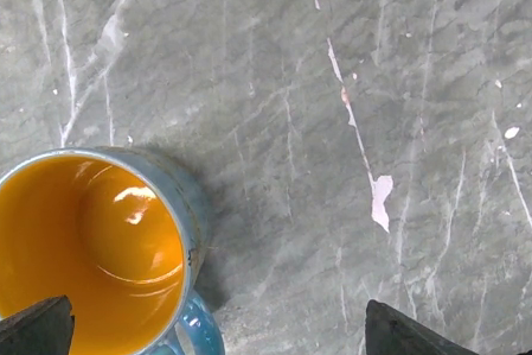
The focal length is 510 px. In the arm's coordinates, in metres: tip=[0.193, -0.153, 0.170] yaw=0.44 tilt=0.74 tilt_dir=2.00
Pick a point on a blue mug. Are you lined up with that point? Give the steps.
Blue mug: at (82, 196)
Spot straight below the gripper: (224, 239)
Offset right in the image ≈ -0.081 m
Offset up in the image ≈ 0.025 m
Image right, in the arm's axes = (cos(yaw), sin(yaw)) = (cos(0.44), sin(0.44)) = (0.905, 0.426)
Image up, in the arm's axes = (-sin(yaw), cos(yaw)) = (-0.426, 0.905)
Move = offset right × image right + offset up × image up = -0.081 × (0.905, 0.426) + 0.025 × (-0.426, 0.905) = (-0.084, -0.012) m
New position = tip + move = (0.193, -0.153) + (-0.084, -0.012) = (0.109, -0.165) m
Distance to move = √((-0.084)² + (-0.012)²) = 0.085 m
Lined up (within 0.02 m)? 0.085 ≥ 0.02, so no
